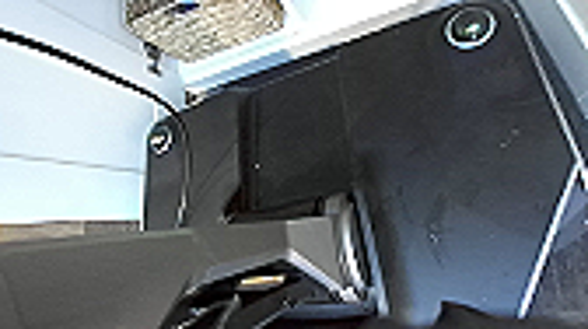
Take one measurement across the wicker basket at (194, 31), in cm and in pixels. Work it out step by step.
True span ≈ 33.2 cm
Endpoints: (131, 31), (278, 31)
Span in the image = 278 - 131 = 147 px
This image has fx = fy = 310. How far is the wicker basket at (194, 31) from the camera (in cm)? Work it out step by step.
Depth = focal length * true span / span in the image = 310 * 33.2 / 147 = 70.0 cm
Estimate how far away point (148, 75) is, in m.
0.75
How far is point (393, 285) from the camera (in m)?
0.36
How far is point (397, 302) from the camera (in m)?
0.36
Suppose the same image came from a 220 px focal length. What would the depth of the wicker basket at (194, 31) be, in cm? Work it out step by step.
Depth = focal length * true span / span in the image = 220 * 33.2 / 147 = 49.7 cm
